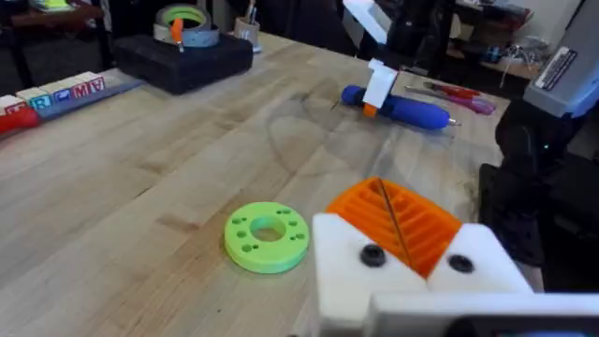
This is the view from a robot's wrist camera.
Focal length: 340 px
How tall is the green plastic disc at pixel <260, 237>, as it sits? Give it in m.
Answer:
0.020 m.
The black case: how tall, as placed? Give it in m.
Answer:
0.062 m.
